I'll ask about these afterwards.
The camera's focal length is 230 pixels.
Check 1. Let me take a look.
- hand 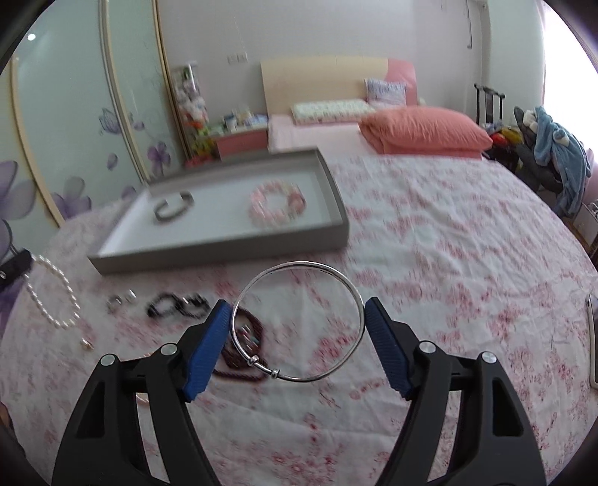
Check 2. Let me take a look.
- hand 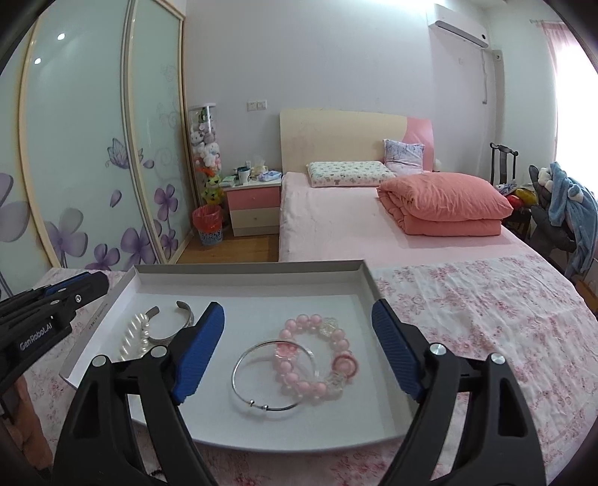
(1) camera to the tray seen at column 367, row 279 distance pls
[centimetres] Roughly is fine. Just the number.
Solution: 26
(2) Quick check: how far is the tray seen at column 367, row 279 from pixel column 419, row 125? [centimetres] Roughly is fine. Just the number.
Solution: 223
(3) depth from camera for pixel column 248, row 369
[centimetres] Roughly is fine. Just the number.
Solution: 19
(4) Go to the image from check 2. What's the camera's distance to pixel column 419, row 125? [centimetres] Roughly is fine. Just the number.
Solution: 181
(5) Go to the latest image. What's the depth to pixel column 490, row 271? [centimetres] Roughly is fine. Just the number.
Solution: 28
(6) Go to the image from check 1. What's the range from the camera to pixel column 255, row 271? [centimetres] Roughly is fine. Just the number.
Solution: 22
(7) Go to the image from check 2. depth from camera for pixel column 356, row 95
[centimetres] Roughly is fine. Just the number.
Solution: 174
